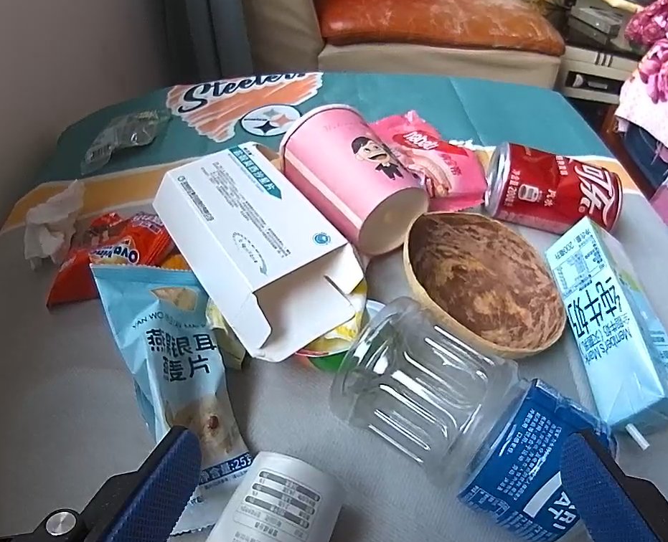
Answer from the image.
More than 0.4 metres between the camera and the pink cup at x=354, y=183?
No.
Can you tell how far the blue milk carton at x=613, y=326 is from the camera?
0.191 metres.
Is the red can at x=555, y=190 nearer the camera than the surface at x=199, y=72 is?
Yes.
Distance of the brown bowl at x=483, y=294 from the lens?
0.265 metres.
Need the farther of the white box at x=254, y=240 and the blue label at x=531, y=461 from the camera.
The white box.
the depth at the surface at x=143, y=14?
0.778 metres.
